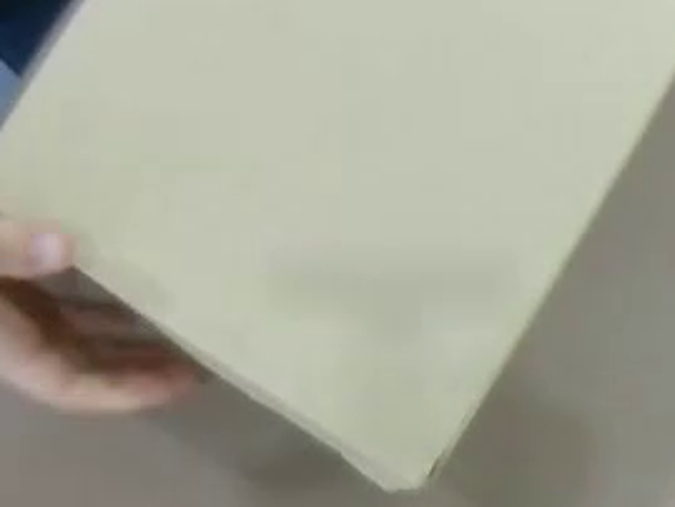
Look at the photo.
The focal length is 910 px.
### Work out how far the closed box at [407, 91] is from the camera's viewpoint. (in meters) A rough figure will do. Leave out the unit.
0.34

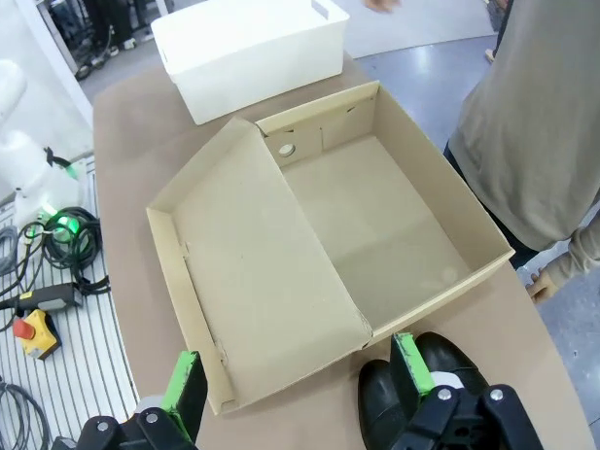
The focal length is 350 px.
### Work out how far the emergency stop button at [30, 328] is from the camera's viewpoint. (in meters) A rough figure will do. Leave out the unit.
0.55

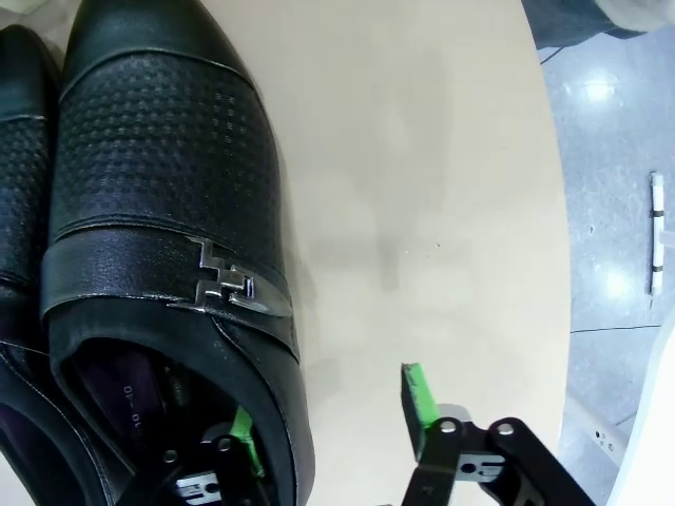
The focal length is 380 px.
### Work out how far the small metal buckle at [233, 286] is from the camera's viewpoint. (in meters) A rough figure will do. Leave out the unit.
0.11

